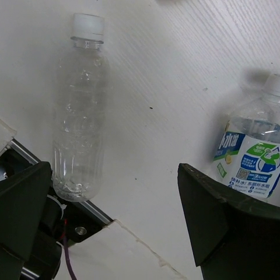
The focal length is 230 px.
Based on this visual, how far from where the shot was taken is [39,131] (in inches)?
12.00

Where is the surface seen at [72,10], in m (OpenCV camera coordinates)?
(-0.071, -0.137, 0.236)

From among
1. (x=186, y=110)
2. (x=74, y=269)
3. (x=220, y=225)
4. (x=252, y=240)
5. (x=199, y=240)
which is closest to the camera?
(x=252, y=240)

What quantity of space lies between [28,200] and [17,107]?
0.22 metres

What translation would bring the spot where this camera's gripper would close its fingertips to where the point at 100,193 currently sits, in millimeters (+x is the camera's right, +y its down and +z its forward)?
(-43, 66, 207)

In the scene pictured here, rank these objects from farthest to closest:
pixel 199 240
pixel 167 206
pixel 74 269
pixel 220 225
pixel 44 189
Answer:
pixel 74 269, pixel 167 206, pixel 44 189, pixel 199 240, pixel 220 225

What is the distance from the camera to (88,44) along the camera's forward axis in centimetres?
24.1

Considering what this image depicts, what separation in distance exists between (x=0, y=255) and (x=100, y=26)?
0.710ft

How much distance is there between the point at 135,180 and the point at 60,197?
0.12 meters

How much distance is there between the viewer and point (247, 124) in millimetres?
244

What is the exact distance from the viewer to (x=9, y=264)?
9.3 centimetres

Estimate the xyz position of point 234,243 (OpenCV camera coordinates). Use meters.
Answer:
(0.030, 0.033, 0.075)

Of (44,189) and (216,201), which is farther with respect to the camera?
(44,189)

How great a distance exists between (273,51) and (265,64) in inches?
0.57

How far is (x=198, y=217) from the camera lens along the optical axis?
0.358ft

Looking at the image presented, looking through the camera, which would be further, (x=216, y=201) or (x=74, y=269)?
(x=74, y=269)

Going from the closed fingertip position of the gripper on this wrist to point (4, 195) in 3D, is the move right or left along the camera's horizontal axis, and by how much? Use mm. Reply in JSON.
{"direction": "left", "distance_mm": 38}

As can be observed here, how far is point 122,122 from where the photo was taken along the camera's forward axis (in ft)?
0.97

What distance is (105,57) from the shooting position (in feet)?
0.85

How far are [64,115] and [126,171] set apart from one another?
11.9 cm

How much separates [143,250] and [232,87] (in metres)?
0.31

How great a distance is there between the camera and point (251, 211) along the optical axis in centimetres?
7.4

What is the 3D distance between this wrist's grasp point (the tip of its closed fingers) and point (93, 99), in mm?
156

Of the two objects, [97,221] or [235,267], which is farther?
[97,221]

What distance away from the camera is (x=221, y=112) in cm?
29.0

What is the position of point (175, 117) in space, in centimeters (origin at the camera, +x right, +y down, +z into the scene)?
(4.5, -2.9, 29.3)

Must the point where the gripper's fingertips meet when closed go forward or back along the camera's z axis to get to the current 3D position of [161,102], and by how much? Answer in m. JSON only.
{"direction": "forward", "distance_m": 0.136}
